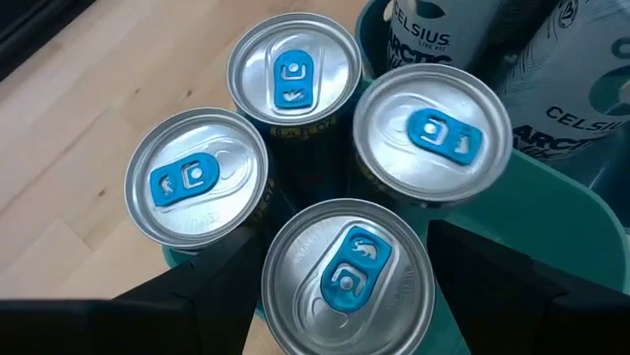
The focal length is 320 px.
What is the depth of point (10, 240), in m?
0.256
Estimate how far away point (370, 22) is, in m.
0.199
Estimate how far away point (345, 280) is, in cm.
9.2
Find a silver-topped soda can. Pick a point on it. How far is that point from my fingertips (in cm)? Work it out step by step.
Where the fingertips would meet: at (347, 236), depth ≈ 11.0 cm
Silver-topped soda can: at (202, 188), depth ≈ 10.6 cm
Ahead = object depth - fingertip depth = 10.6 - 11.0 = -0.4 cm
Right of the fingertips ≈ -4.9 cm
Down from the fingertips ≈ -1.6 cm
Distance = sqrt(ahead^2 + right^2 + down^2) = sqrt((-0.4)^2 + (-4.9)^2 + (-1.6)^2) = 5.2 cm
